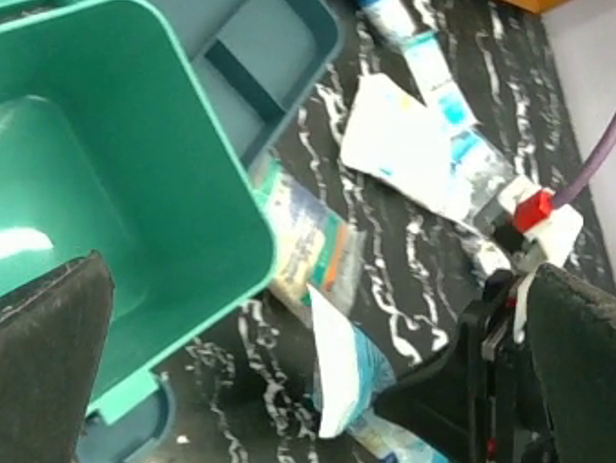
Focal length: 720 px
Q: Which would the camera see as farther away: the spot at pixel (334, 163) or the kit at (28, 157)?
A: It would be the spot at pixel (334, 163).
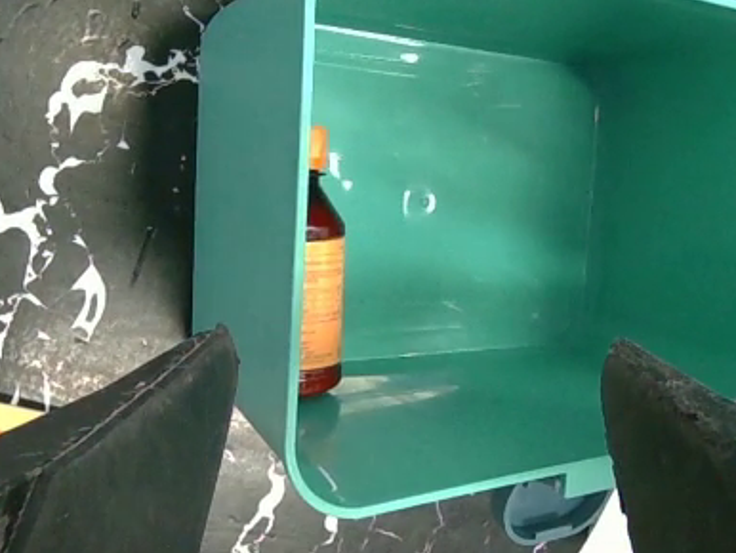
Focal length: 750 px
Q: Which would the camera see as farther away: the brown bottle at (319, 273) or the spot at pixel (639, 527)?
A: It would be the brown bottle at (319, 273).
